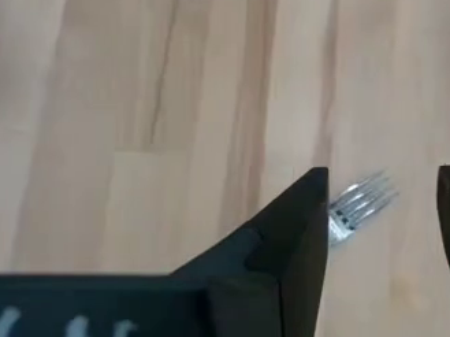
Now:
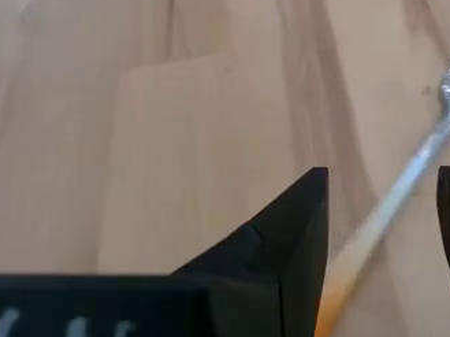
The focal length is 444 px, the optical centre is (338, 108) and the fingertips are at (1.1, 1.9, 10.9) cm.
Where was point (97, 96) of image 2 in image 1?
[98, 166]
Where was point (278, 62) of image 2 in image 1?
[222, 173]
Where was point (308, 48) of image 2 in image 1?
[244, 166]
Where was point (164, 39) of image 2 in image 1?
[149, 127]
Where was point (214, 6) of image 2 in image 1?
[188, 108]
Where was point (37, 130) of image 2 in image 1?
[57, 182]
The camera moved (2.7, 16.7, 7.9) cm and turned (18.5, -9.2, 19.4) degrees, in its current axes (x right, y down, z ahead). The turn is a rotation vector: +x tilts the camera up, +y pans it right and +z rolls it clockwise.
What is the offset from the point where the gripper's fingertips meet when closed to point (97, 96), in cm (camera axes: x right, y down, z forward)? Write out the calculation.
In image 1: (98, 166)
Lens distortion: small
Corrected for the turn = (98, 166) rotated by (-18.5, 9.2, -19.4) degrees = (218, 384)
Parallax in y = 384 − 96 = 288 px
Pixels from centre = 384 − 108 = 276 px
Depth = (focal length × move down − pixels from centre × move ahead) / parallax = (444 × 16.7 − 276 × 7.9) / 288 = (7414.8 − 2180.4) / 288 = 5234.4 / 288 = 18.2 cm
Right of the camera = (x − centre x) × depth / focal length = (97 − 338) × 18.2 / 444 = -9.9 cm
Down from the camera = (y − centre y) × depth / focal length = (96 − 108) × 18.2 / 444 = -0.5 cm
From the fingertips = (right, down, depth) − fingertips = (-9.9, -0.5, 18.2) − (1.1, 1.9, 10.9) = (-11.0, -2.4, 7.3) cm
If I closed now, would that point be between the fingertips? no
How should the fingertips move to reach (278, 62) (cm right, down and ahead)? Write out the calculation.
In image 1: (222, 173)
Lens distortion: small
Corrected for the turn = (222, 173) rotated by (-18.5, 9.2, -19.4) degrees = (342, 354)
Parallax in y = 354 − 62 = 292 px
Pixels from centre = 354 − 108 = 246 px
Depth = (focal length × move down − pixels from centre × move ahead) / parallax = (444 × 16.7 − 246 × 7.9) / 292 = (7414.8 − 1943.4) / 292 = 5471.4 / 292 = 18.7 cm
Right of the camera = (x − centre x) × depth / focal length = (278 − 338) × 18.7 / 444 = -2.5 cm
Down from the camera = (y − centre y) × depth / focal length = (62 − 108) × 18.7 / 444 = -1.9 cm
From the fingertips = (right, down, depth) − fingertips = (-2.5, -1.9, 18.7) − (1.1, 1.9, 10.9) = (-3.6, -3.8, 7.8) cm
If I closed now, would that point be between the fingertips? no
